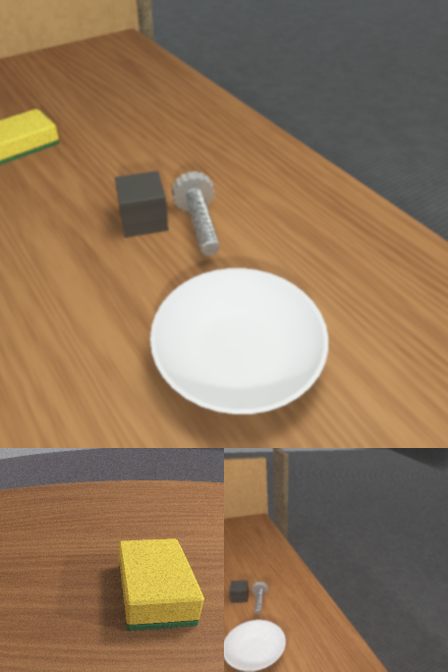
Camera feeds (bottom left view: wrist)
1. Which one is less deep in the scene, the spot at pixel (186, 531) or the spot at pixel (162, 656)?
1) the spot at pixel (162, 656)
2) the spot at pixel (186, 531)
1
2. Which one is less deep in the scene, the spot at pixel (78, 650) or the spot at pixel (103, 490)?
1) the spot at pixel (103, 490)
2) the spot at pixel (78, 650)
2
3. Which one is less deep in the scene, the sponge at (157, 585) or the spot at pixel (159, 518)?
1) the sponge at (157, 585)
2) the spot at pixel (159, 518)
1
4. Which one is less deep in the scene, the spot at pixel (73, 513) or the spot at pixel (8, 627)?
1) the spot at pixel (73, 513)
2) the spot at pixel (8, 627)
2
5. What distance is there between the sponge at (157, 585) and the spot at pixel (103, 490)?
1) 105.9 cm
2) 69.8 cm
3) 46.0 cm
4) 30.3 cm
4
